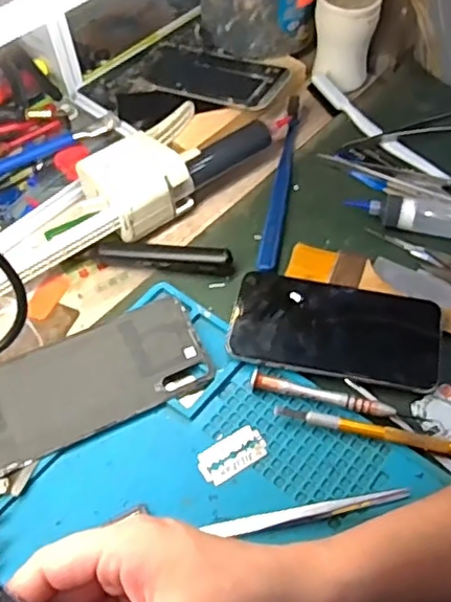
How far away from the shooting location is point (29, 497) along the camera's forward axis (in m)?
0.377

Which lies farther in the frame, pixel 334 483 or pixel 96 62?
pixel 96 62

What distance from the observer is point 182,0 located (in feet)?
2.155

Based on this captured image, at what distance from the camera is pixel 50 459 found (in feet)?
1.278

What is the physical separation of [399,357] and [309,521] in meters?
0.125

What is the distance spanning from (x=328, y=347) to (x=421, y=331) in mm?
64

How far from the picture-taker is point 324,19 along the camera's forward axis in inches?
21.39

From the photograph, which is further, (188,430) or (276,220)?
(276,220)

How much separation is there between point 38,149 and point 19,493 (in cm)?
29.0

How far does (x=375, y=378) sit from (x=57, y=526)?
0.707ft

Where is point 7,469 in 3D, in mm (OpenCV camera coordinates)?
(-128, 100, 384)

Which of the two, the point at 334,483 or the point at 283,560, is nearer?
the point at 283,560

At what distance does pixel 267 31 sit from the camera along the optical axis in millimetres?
573

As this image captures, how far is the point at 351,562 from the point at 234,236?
0.274 m

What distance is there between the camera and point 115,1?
0.673 meters

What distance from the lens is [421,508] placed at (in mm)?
305

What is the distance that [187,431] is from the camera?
397 mm

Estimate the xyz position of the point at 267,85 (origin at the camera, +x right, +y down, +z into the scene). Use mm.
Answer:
(38, -190, 558)

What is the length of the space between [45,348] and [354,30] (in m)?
0.361

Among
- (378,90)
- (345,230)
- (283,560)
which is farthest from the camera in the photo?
(378,90)

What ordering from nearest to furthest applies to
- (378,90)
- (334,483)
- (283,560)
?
(283,560) → (334,483) → (378,90)

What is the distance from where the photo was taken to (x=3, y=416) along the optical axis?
399mm

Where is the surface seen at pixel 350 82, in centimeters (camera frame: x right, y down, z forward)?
(11.6, -20.2, 58.0)
